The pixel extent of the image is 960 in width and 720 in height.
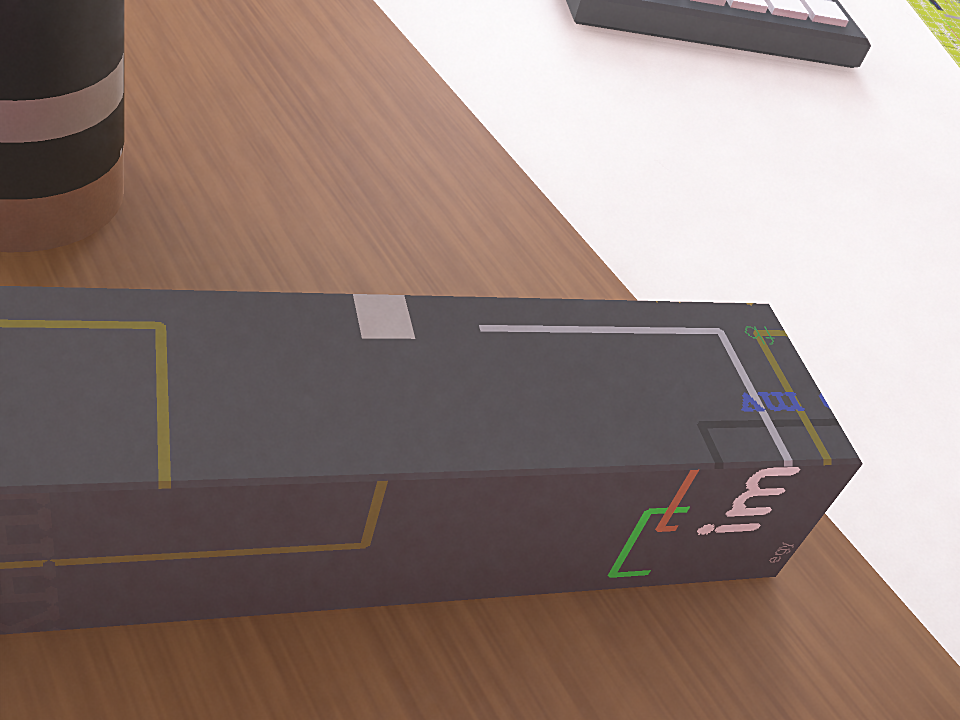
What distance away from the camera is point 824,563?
0.227 meters

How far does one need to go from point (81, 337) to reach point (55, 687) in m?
0.057

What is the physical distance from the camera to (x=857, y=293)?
1.072 ft

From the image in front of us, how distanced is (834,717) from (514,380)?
91 millimetres

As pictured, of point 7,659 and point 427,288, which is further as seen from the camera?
point 427,288

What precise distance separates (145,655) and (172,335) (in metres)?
0.054

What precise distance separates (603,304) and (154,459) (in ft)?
0.307

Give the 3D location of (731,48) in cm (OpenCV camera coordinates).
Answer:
(10.4, -12.9, 43.2)

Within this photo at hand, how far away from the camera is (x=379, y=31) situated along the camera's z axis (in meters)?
0.346

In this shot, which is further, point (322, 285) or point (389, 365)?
point (322, 285)

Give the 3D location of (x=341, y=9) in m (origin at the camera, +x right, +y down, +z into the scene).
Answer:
(-0.047, -0.118, 0.351)

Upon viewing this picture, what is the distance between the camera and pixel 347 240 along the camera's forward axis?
0.266 metres

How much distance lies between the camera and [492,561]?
19.0cm

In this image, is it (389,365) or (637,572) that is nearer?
(389,365)

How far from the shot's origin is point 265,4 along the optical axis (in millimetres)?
341

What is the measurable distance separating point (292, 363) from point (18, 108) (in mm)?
87

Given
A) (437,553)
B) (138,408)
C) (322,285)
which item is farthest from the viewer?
(322,285)

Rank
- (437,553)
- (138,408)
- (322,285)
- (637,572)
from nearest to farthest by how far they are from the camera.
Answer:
(138,408)
(437,553)
(637,572)
(322,285)

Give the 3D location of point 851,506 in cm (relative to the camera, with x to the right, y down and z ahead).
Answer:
(9.3, 3.7, 26.0)

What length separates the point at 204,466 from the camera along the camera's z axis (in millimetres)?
158

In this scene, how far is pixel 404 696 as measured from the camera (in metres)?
0.182

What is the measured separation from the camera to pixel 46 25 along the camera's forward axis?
202 millimetres

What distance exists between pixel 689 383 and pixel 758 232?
15.7 cm
